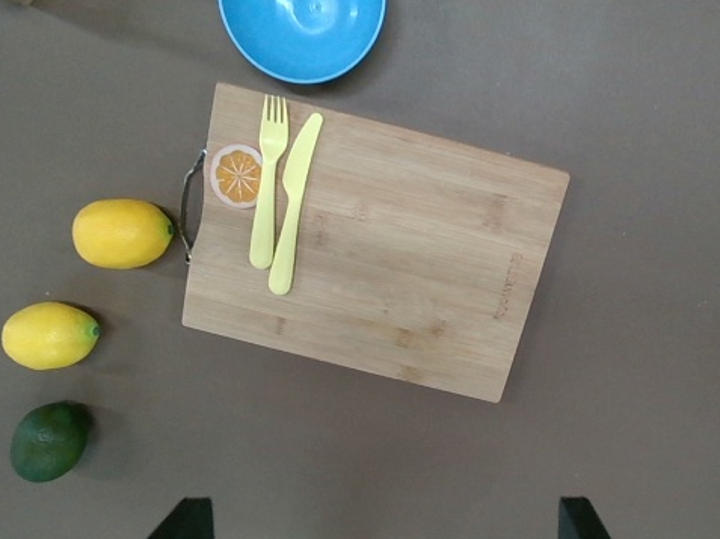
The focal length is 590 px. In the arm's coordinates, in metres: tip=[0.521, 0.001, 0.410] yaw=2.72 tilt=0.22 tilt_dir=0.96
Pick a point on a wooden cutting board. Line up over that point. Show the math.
Wooden cutting board: at (406, 260)
Where the gripper would land: (430, 226)
Gap right in the picture ≈ -0.023 m
Gap up in the picture ≈ -0.032 m
Picture right, in the arm's axes = (cos(yaw), sin(yaw)) = (cos(2.72), sin(2.72)) = (-0.912, 0.409)
Picture up, in the arm's axes = (-sin(yaw), cos(yaw)) = (-0.409, -0.912)
Move = gap right × picture right + gap up × picture up = -0.023 × (-0.912, 0.409) + (-0.032) × (-0.409, -0.912) = (0.034, 0.020) m
Target = tip + move = (0.521, 0.001) + (0.034, 0.020) = (0.555, 0.021) m
Distance to move = √(0.034² + 0.020²) = 0.039 m
Lined up before moving (within 0.02 m)? 0.039 ≥ 0.02, so no
